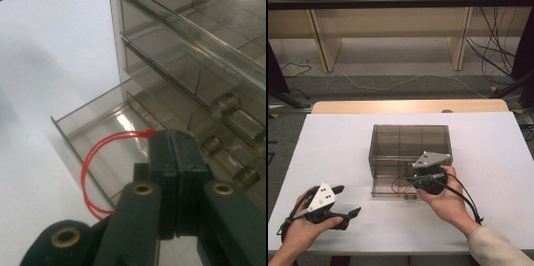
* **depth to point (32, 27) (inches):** 12.6
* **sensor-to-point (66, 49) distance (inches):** 11.4
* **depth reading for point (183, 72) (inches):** 5.4
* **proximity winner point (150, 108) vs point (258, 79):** point (258, 79)
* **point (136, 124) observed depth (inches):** 8.5
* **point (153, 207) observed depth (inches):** 2.4
